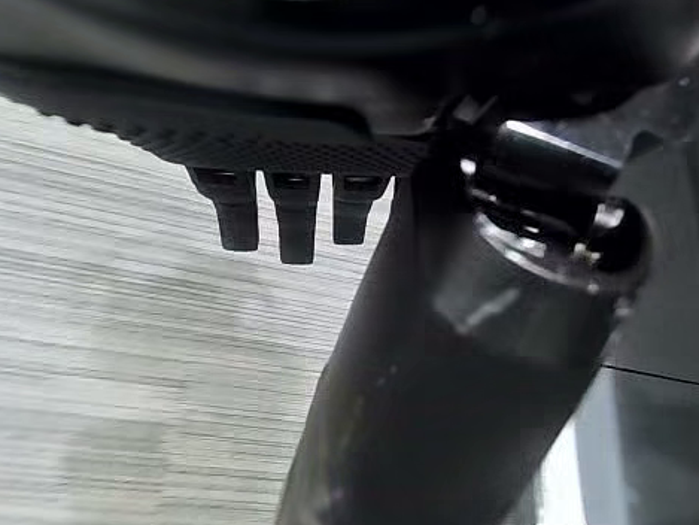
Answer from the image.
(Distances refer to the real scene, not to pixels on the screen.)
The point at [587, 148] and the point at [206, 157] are 0.062m apart.
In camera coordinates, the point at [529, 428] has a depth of 0.075m.
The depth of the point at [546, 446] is 0.079m.
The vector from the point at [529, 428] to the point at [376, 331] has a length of 0.030m.
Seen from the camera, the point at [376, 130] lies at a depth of 0.069m.
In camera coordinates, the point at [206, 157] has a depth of 0.082m.
